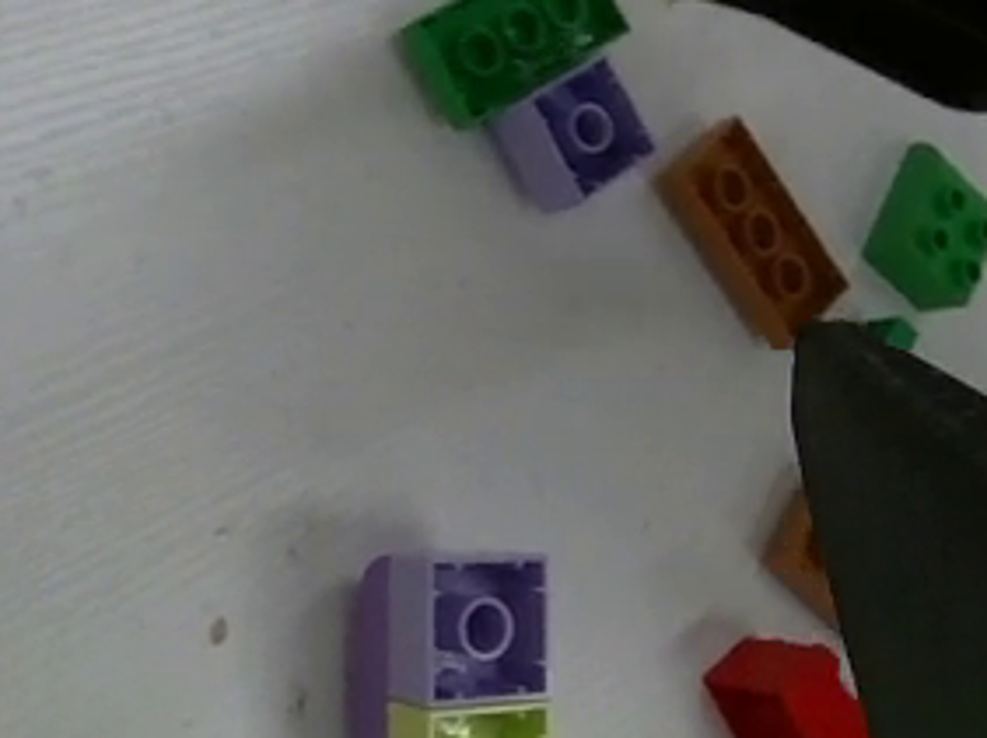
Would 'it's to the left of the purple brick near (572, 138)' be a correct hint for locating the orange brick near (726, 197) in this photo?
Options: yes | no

no

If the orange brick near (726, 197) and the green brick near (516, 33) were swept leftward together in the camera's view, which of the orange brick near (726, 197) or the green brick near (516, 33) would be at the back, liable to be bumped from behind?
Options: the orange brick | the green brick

the orange brick

